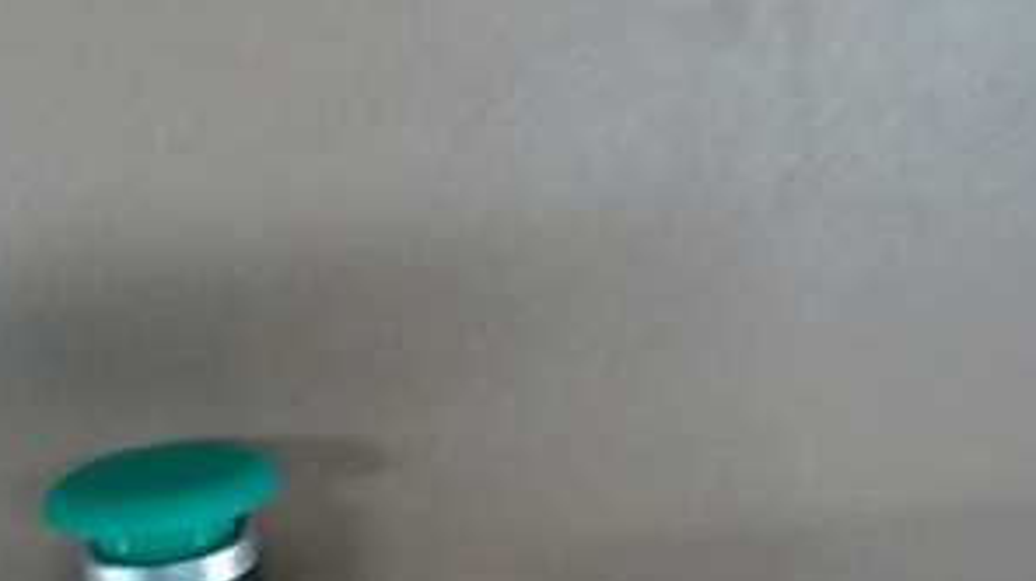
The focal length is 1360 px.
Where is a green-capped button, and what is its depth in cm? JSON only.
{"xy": [152, 505], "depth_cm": 21.5}
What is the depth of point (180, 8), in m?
0.234
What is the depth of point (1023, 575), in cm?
24.1
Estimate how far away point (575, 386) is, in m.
0.240
